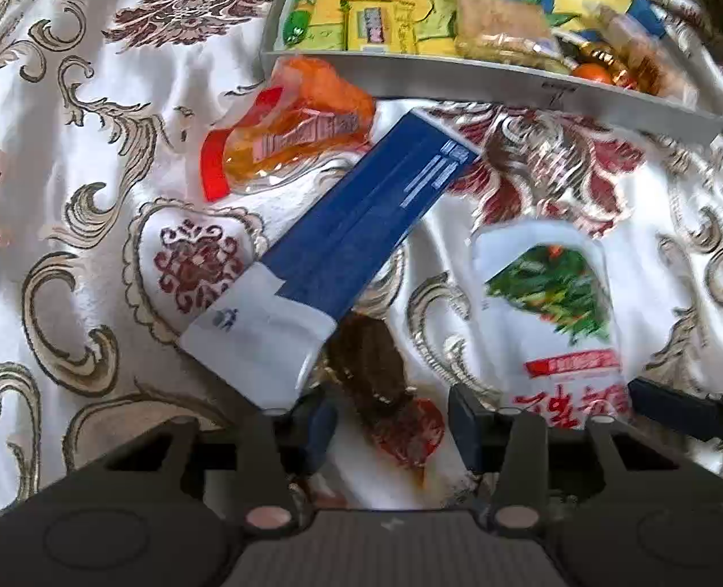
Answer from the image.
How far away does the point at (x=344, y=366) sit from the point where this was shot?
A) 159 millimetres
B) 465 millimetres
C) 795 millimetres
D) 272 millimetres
A) 159 millimetres
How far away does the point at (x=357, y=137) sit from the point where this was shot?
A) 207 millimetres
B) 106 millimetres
A) 207 millimetres
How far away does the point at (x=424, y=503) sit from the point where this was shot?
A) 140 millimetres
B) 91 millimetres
A) 140 millimetres
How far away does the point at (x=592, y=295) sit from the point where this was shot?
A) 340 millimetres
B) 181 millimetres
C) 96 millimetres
B) 181 millimetres
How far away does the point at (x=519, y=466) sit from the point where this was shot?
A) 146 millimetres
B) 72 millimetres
B) 72 millimetres
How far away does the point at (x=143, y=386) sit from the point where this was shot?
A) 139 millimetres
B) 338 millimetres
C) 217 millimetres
A) 139 millimetres
